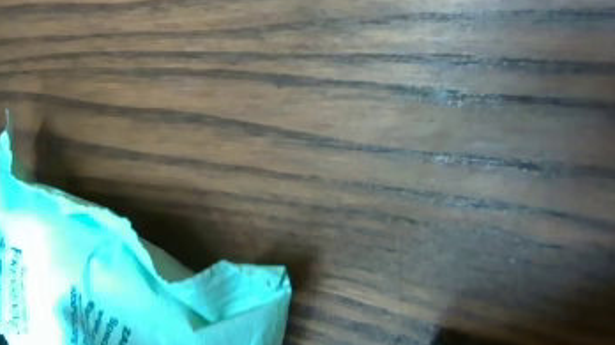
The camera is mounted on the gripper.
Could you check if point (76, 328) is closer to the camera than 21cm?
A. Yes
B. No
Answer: A
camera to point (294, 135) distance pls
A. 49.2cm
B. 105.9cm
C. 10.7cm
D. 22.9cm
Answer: C
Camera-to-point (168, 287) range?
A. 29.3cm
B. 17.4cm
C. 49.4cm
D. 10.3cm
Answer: D
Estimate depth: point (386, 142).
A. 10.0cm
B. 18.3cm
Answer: A
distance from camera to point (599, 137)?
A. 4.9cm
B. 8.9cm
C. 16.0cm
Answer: B
